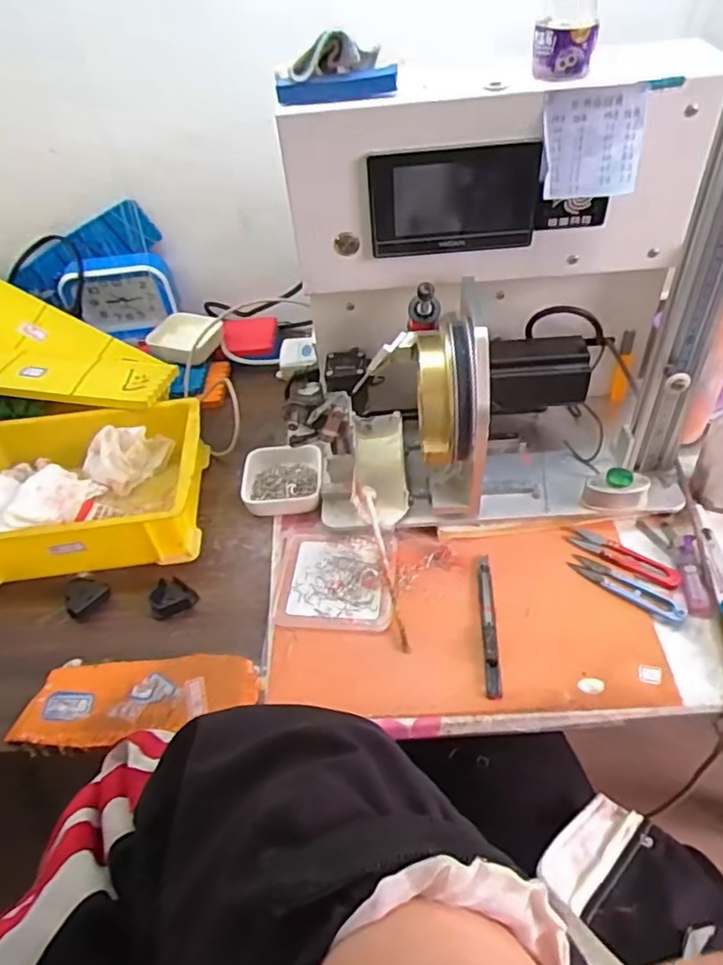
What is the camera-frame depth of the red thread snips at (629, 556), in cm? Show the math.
Edges: (569, 532), (680, 584)
Actual size across the line of sight ≈ 11.2 cm
Apparent size = √((680 - 569)² + (584 - 532)²) = 123 px
Focal length ≈ 620 px
Distance = focal length × actual size / apparent size = 620 × 11.2 / 123 = 56.5 cm
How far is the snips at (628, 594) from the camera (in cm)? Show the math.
Edges: (573, 557), (685, 621)
Actual size across the line of sight ≈ 11.3 cm
Apparent size = √((685 - 573)² + (621 - 557)²) = 129 px
Distance = focal length × actual size / apparent size = 620 × 11.3 / 129 = 54.3 cm
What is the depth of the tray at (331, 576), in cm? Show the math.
Edges: (274, 595), (389, 595)
Actual size across the line of sight ≈ 10.7 cm
Apparent size = 389 - 274 = 115 px
Distance = focal length × actual size / apparent size = 620 × 10.7 / 115 = 57.7 cm
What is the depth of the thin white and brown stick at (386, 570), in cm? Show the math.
Edges: (366, 487), (407, 653)
Actual size across the line of sight ≈ 15.6 cm
Apparent size = √((407 - 366)² + (653 - 487)²) = 171 px
Distance = focal length × actual size / apparent size = 620 × 15.6 / 171 = 56.6 cm
